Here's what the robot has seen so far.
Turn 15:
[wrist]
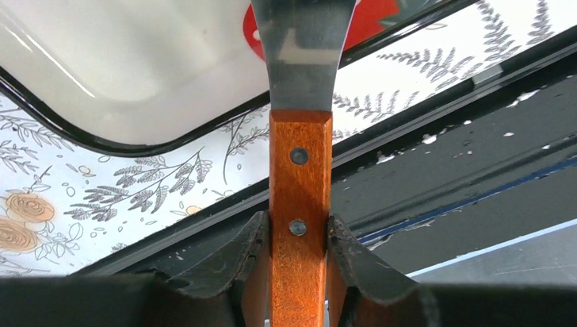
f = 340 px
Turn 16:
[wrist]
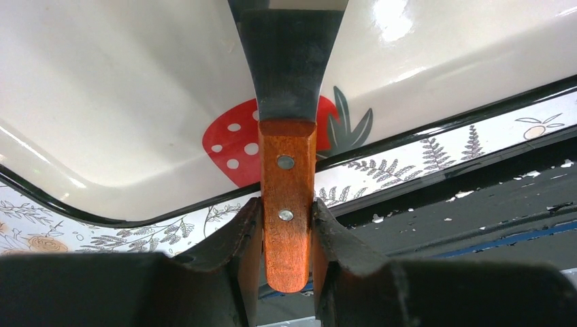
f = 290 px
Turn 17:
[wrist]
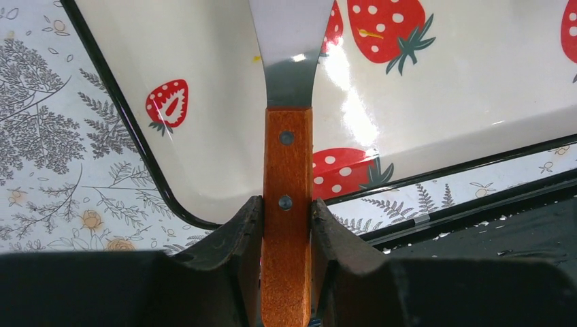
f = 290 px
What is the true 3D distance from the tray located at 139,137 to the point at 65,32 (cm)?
around 8.8 cm
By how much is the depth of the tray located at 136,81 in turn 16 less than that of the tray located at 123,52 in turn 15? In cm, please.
2.9 cm
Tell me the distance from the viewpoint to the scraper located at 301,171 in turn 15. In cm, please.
around 12.2 cm
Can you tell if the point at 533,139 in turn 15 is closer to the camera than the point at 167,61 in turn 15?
no
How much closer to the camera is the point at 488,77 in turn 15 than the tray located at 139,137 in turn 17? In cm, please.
5.5 cm
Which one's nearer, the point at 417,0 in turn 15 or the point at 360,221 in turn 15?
the point at 417,0 in turn 15
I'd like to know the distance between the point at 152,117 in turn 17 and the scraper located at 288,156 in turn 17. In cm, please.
around 13.7 cm
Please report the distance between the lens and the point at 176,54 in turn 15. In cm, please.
around 15.3 cm
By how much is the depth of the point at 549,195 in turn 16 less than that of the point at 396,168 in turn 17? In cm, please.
6.0 cm
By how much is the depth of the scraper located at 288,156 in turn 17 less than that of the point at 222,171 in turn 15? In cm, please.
6.4 cm
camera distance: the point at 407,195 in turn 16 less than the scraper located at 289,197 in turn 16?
no
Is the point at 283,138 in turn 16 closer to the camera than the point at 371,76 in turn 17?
yes
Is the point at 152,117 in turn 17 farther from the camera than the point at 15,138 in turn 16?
yes
